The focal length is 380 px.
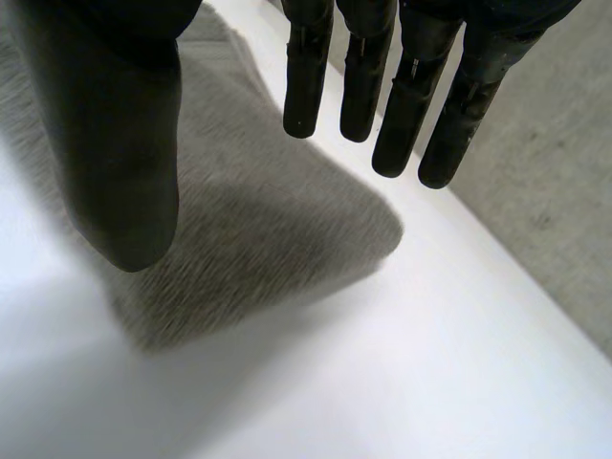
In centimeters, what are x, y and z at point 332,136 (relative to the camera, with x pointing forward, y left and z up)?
(55.3, -4.4, 13.2)

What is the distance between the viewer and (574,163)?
563 millimetres

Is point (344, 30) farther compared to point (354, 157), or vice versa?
point (344, 30)

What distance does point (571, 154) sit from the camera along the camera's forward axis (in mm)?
565

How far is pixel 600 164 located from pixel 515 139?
4.74 inches

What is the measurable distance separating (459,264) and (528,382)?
0.148 m

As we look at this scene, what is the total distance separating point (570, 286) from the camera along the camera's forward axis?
0.579m

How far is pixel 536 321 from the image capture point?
0.498m

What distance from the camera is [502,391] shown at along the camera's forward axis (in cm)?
35.6

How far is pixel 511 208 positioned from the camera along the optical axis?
0.621 meters

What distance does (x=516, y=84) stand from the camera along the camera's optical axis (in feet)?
1.971

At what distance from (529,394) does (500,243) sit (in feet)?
1.026

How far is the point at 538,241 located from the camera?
0.600 m

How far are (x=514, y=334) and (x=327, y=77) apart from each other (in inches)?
21.35

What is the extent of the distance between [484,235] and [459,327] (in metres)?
0.279

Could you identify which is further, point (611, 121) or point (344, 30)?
point (344, 30)

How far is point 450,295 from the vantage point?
41.1cm

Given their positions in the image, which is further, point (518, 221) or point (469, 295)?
point (518, 221)

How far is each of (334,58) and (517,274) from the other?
55.6 cm

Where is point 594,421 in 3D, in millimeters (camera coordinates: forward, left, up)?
(405, -316, -211)

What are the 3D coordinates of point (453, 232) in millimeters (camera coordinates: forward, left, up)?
(537, -216, -9)
